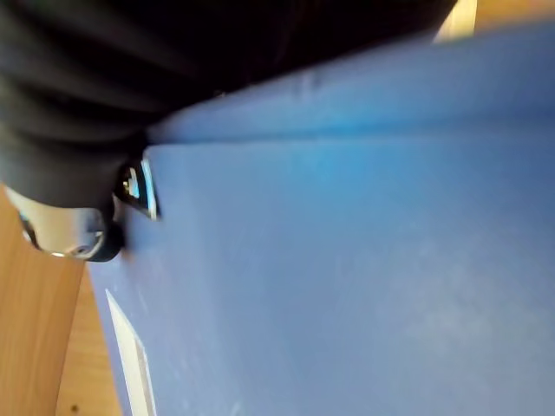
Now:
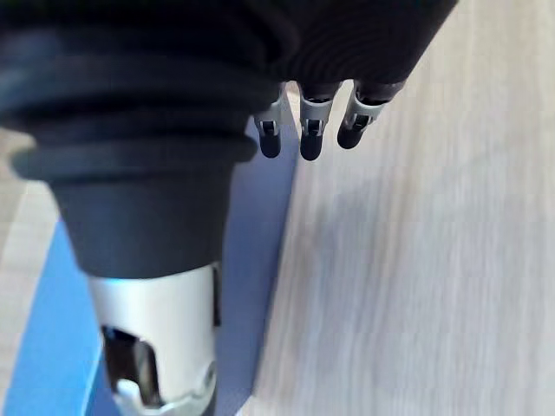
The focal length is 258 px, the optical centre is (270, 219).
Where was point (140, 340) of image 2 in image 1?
moved
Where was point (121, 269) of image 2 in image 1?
moved
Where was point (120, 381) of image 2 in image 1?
moved
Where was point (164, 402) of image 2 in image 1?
moved
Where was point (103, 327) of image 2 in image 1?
moved
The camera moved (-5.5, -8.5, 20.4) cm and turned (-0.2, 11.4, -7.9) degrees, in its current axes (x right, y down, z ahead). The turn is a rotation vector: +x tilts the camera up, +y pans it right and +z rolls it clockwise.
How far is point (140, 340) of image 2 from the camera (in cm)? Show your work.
Same point in image 1: it moved, so can't triangulate
Estimated depth ≈ 5.7 cm
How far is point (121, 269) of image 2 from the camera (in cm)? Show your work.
Same point in image 1: it moved, so can't triangulate
Estimated depth ≈ 5.6 cm
